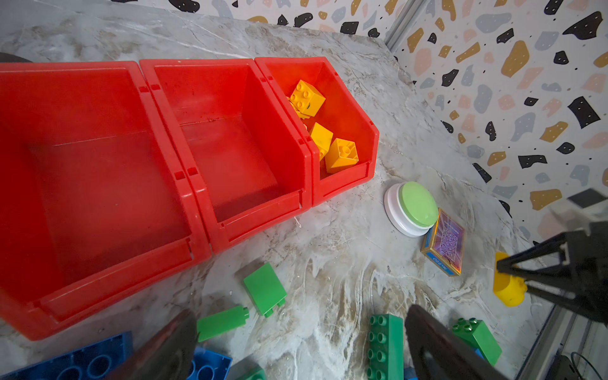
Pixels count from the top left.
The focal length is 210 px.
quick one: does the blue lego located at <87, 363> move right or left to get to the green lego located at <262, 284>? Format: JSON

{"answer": "right"}

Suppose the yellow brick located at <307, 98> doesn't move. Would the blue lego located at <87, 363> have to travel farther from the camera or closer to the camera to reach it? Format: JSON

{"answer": "farther"}

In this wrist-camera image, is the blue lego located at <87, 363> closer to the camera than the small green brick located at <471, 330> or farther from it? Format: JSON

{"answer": "closer"}

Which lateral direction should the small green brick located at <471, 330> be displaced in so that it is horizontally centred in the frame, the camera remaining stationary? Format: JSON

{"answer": "left"}

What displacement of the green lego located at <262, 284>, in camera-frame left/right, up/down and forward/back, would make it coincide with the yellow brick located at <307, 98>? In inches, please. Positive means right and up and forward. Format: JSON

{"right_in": 1.9, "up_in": 8.6, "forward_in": 3.6}

